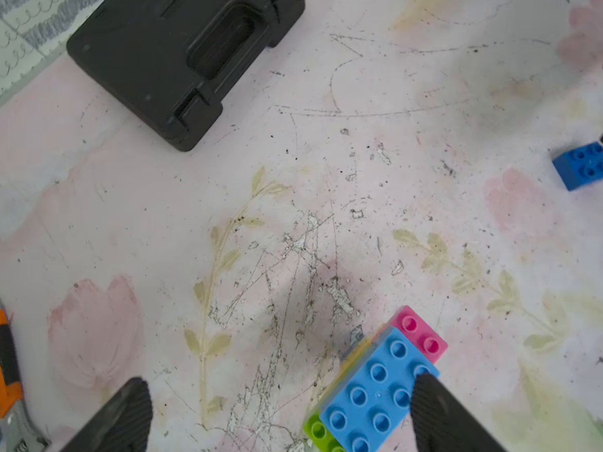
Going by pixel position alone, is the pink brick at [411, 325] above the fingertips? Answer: Yes
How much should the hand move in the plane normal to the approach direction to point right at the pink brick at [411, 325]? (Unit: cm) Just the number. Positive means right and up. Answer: 8.0, -7.0
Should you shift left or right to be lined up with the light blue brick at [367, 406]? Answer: right
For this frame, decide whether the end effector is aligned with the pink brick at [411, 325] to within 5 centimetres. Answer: No
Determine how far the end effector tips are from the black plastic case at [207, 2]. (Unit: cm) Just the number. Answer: 38.8
